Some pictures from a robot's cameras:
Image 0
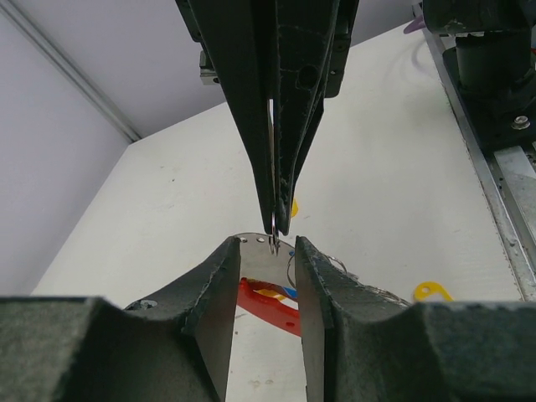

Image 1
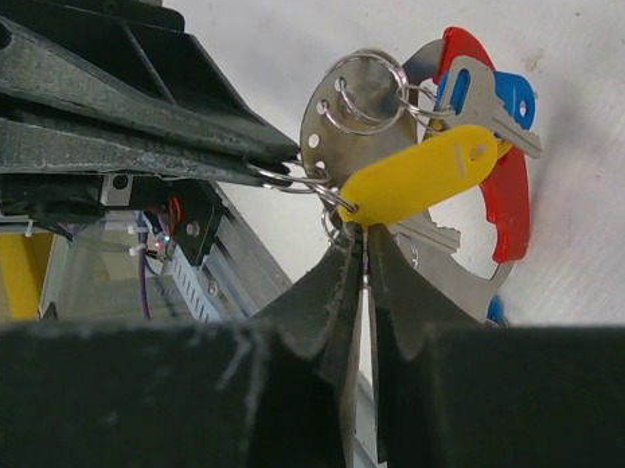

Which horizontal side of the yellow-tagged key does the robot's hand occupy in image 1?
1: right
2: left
2
